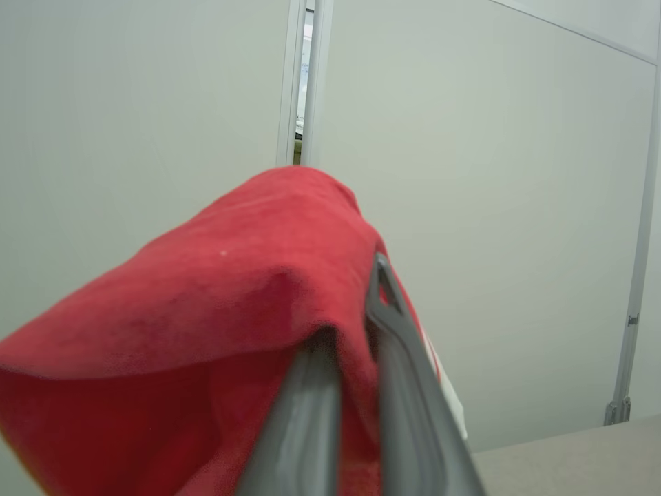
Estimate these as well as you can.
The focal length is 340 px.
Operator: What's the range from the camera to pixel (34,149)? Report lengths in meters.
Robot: 0.538 meters
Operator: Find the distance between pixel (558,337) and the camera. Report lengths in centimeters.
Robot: 88.2 centimeters
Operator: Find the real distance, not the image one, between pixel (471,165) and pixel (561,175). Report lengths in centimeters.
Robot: 29.1 centimeters
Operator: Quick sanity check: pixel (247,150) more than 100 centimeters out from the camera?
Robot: no
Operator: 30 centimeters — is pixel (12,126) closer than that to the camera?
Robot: no
